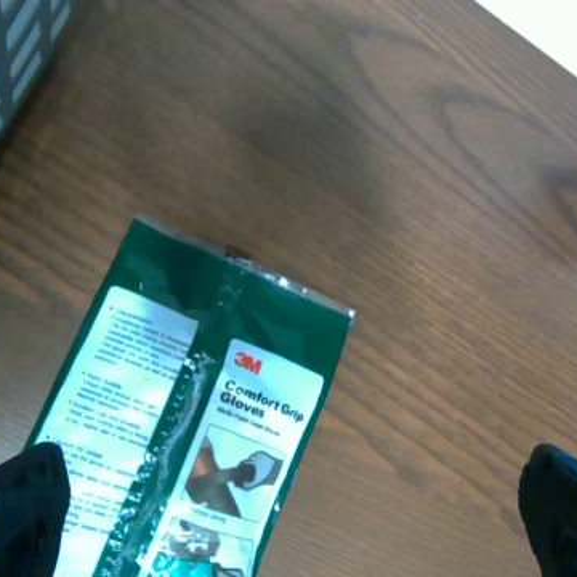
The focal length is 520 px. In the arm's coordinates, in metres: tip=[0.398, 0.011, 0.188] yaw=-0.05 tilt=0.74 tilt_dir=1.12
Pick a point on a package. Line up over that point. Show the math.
Package: at (193, 387)
Spot straight below the gripper: (165, 424)
Error right in the picture ≈ 0.013 m
Error up in the picture ≈ 0.019 m
Picture right, in the arm's axes = (cos(yaw), sin(yaw)) = (cos(-0.05), sin(-0.05)) = (0.999, -0.050)
Picture up, in the arm's axes = (-sin(yaw), cos(yaw)) = (0.050, 0.999)
Move = error right · picture right + error up · picture up = 0.013 · (0.999, -0.050) + 0.019 · (0.050, 0.999) = (0.014, 0.018) m
New position = tip + move = (0.398, 0.011) + (0.014, 0.018) = (0.412, 0.029) m
Length of the move = √(0.014² + 0.018²) = 0.023 m
Already lined up (within 0.02 m)? 0.023 ≥ 0.02, so no
